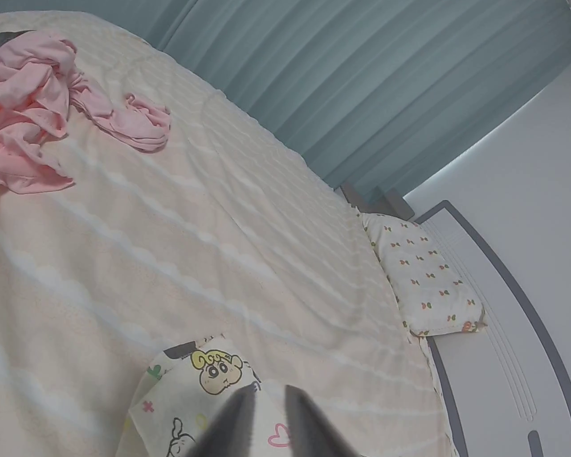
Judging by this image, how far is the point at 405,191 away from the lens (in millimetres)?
1529

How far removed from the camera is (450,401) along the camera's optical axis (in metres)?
0.613

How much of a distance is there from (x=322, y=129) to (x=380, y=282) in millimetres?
904

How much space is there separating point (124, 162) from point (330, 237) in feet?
1.718

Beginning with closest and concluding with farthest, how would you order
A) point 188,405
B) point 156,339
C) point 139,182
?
point 188,405 < point 156,339 < point 139,182

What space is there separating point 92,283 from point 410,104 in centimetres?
157.7

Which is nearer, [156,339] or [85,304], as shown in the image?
[85,304]

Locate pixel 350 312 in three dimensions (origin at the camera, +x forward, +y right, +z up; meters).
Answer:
(0.442, 0.134, -0.167)

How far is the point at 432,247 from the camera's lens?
1032 mm

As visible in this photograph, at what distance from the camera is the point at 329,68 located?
1.081 meters

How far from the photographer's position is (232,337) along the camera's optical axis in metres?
0.214

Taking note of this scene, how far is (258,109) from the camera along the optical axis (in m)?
1.194

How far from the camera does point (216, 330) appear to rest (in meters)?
0.206

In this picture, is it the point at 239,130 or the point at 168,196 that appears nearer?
the point at 168,196

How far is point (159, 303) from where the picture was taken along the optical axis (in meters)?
0.182

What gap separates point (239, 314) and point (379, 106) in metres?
1.353

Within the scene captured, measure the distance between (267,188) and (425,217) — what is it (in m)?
1.107

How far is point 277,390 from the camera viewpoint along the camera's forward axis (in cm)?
20.4

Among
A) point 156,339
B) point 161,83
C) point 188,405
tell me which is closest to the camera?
point 188,405

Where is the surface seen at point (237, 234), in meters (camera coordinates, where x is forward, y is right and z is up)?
(0.328, -0.069, -0.007)

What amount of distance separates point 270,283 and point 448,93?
157.1cm

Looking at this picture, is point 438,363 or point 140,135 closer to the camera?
point 140,135

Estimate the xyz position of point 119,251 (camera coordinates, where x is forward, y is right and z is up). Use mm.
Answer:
(187, -157, -17)
